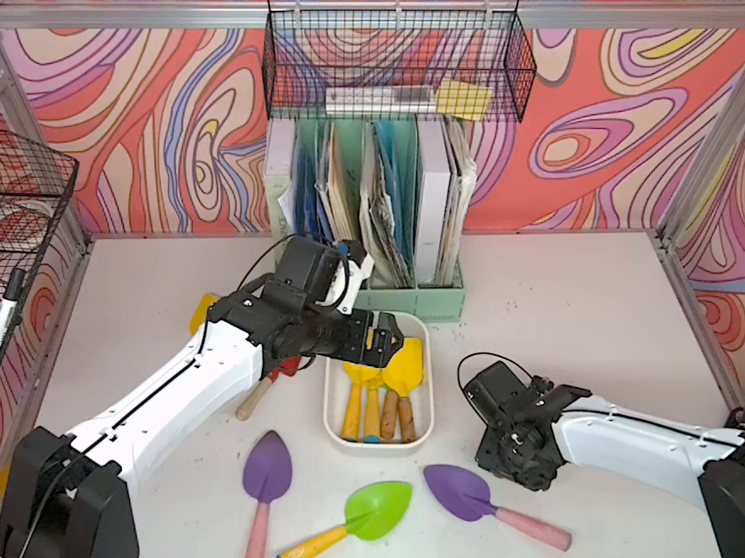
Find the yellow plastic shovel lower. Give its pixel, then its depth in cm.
(351, 414), 96.0 cm
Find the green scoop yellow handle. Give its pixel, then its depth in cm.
(372, 512), 88.0 cm
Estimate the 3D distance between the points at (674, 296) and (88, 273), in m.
1.098
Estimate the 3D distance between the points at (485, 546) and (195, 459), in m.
0.439
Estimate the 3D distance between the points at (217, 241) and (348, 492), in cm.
58.9
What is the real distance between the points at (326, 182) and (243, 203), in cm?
32.1
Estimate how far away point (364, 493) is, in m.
0.899
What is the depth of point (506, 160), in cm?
114.7
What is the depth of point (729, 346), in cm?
109.1
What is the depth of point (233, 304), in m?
0.606
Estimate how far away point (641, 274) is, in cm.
118.0
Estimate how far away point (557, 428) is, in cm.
63.6
